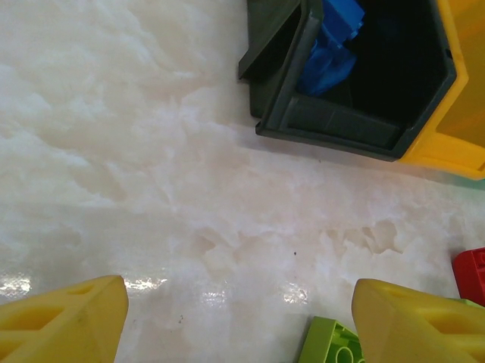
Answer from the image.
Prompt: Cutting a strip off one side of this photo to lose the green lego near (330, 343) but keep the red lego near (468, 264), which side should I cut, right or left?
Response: Left

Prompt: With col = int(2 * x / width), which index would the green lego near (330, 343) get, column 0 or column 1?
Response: Column 1

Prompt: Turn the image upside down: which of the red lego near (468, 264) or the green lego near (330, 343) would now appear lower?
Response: The red lego

